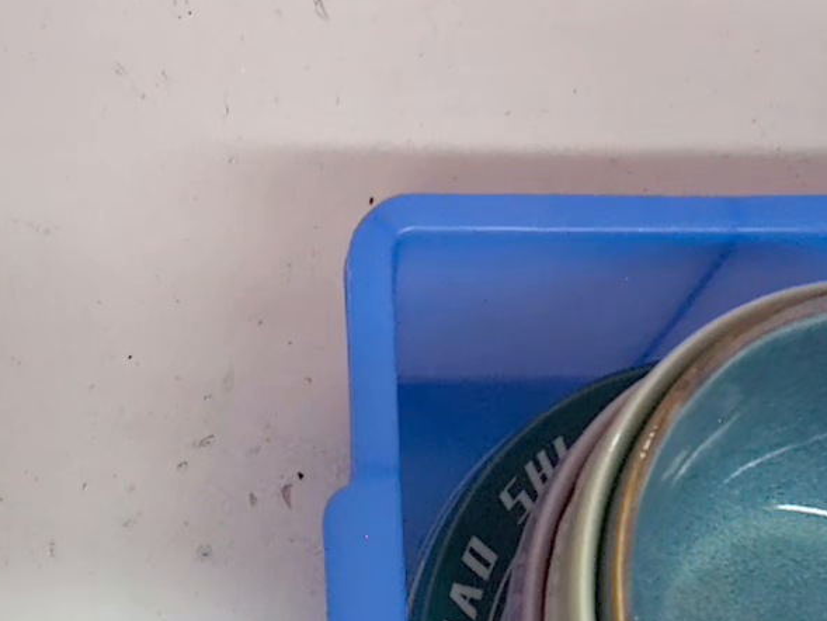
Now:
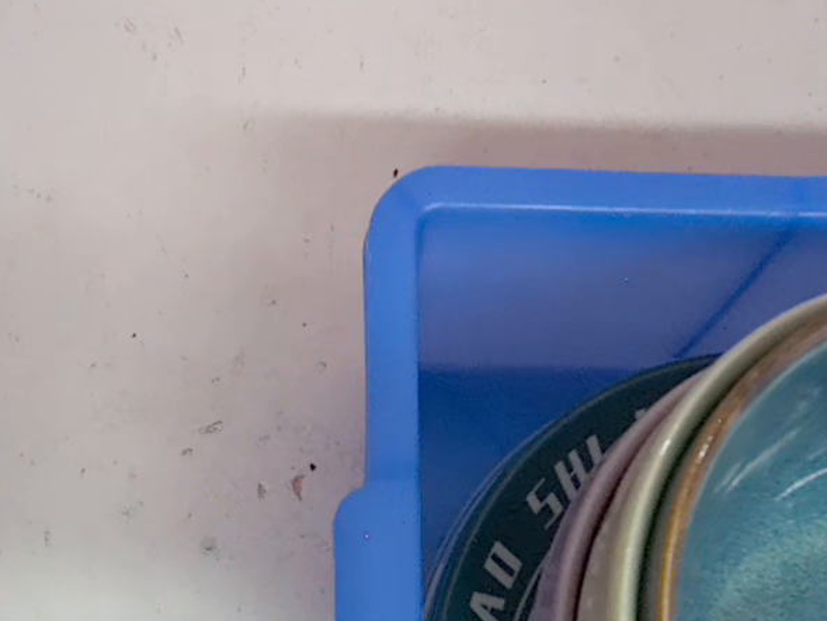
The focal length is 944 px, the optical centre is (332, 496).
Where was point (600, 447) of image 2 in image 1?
[564, 446]
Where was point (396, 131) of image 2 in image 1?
[371, 162]
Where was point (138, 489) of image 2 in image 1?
[137, 501]
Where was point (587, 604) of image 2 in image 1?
[553, 589]
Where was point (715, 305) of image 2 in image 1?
[668, 315]
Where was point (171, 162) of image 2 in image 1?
[161, 195]
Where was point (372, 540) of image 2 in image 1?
[359, 532]
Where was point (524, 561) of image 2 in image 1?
[499, 553]
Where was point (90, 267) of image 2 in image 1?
[87, 294]
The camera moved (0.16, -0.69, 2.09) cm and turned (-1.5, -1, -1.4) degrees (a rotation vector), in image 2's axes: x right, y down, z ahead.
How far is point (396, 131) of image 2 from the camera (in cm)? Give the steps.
In image 1: (371, 162)
Lens distortion: small, but non-square pixels can throw off triangulation
Depth ≈ 34.8 cm
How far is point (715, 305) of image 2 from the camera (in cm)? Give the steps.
In image 1: (668, 315)
Lens distortion: small, but non-square pixels can throw off triangulation
Depth ≈ 27.6 cm
